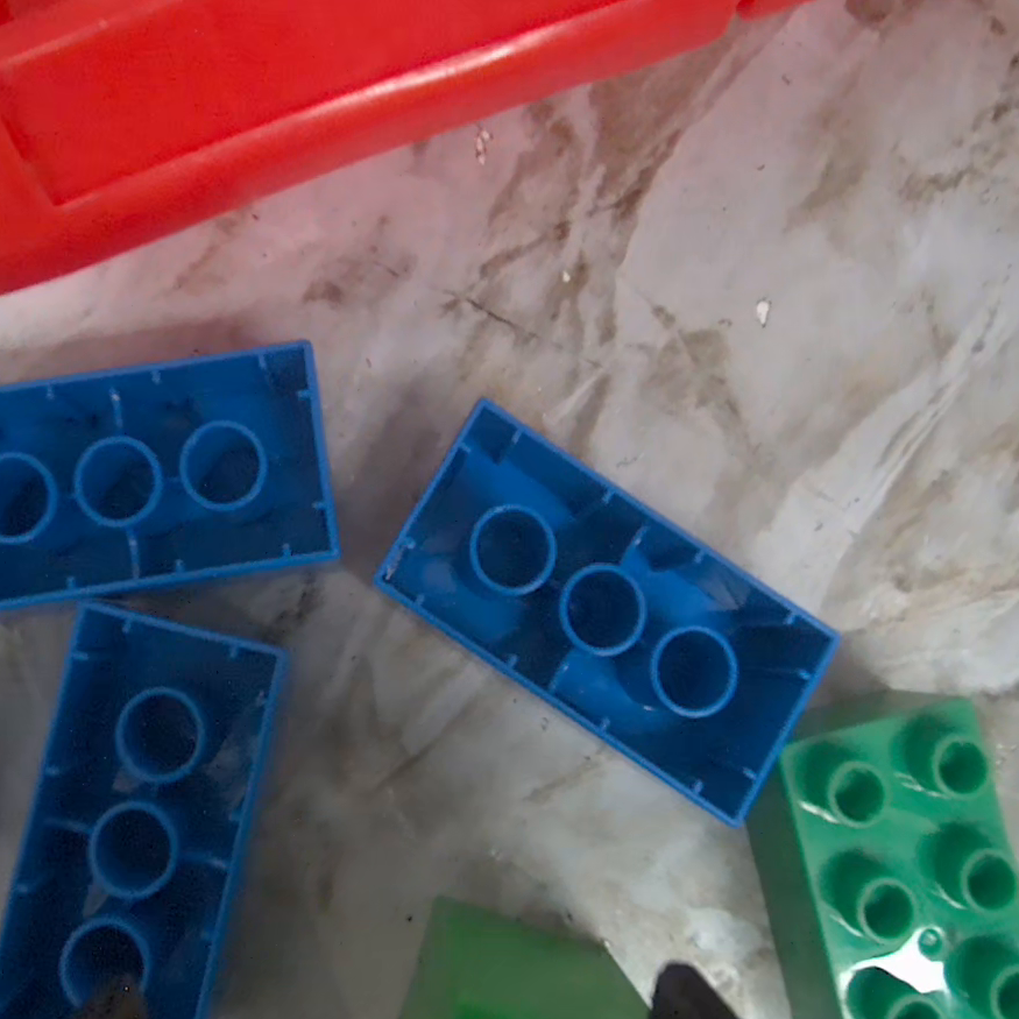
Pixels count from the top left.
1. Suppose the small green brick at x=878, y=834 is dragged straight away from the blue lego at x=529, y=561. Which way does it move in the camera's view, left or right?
Right
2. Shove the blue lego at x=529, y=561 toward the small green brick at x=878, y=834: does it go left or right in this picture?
Right
